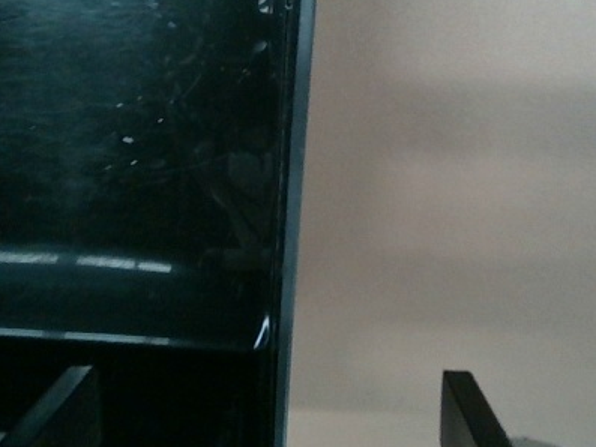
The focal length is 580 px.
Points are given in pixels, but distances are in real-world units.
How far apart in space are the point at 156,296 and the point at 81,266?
3.8cm

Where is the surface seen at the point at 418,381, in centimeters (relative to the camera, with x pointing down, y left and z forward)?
(8.2, -6.3, 30.9)

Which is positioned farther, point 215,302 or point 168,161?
point 215,302

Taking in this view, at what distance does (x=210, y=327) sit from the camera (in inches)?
11.28

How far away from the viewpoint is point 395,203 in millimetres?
271

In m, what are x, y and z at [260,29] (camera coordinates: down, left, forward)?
(-0.081, 0.016, 0.236)

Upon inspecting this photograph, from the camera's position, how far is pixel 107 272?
27.9 cm

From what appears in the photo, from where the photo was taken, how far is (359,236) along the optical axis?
27.8 cm

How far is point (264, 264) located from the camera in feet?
0.90

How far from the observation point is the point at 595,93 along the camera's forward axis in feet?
0.82

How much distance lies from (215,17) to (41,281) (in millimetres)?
150

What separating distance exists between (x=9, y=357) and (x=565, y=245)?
0.27 metres

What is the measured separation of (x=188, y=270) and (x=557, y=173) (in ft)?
0.58

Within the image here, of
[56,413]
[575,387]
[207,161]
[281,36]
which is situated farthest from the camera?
[575,387]

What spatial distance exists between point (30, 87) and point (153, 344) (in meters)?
0.13

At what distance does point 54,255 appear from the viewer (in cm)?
27.7

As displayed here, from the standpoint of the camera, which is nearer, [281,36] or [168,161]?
[281,36]

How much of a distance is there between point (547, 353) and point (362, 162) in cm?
14.2

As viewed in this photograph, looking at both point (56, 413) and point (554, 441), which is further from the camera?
point (554, 441)

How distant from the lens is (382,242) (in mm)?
279

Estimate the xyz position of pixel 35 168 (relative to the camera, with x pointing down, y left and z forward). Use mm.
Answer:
(-25, 118, 262)

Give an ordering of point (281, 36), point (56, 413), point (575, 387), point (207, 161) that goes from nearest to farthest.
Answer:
point (56, 413) < point (281, 36) < point (207, 161) < point (575, 387)

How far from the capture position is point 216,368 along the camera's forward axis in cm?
27.8
